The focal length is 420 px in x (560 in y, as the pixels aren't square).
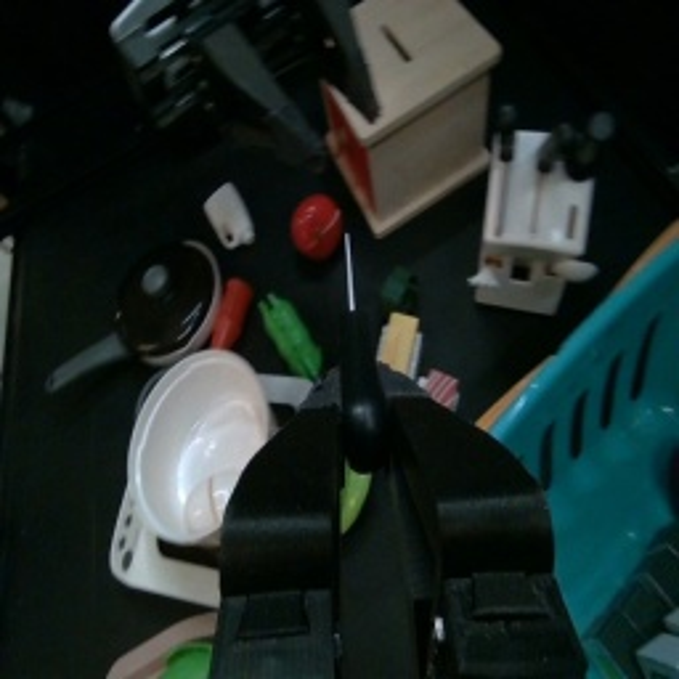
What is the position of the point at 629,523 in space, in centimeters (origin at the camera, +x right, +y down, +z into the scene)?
(20.8, 10.1, 29.8)

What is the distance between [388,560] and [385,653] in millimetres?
48

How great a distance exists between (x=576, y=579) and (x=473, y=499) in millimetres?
279

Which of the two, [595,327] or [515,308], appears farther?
[515,308]

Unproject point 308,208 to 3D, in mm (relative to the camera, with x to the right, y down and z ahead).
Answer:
(-35, -102, 439)

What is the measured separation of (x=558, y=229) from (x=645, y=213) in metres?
0.178

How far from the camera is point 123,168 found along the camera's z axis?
0.615m

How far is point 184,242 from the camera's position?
479 millimetres

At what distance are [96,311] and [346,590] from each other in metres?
0.390

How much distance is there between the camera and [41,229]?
0.595 metres

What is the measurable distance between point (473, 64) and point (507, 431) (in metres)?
0.268

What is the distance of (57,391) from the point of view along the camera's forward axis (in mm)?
429

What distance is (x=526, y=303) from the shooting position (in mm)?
377

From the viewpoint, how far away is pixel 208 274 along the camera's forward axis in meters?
0.455

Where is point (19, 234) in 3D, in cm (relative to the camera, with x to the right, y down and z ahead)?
(-46.8, -11.2, 59.9)

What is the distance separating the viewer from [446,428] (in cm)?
9.7

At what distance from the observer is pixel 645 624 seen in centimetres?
26.3

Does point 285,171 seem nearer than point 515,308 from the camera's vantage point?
No

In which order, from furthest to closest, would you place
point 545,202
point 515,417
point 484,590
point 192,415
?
point 192,415, point 545,202, point 515,417, point 484,590

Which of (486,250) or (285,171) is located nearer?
(486,250)

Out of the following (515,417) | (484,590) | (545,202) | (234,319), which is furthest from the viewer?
(234,319)

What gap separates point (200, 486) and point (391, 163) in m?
0.284

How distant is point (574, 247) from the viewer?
29.4 centimetres
